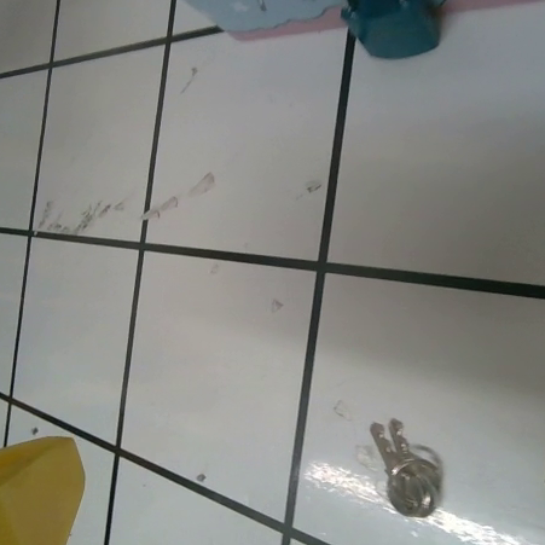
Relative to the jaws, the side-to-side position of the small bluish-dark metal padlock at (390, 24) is 2.5 centimetres to the right.
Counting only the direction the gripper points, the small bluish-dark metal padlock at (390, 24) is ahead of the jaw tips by 9.9 centimetres.
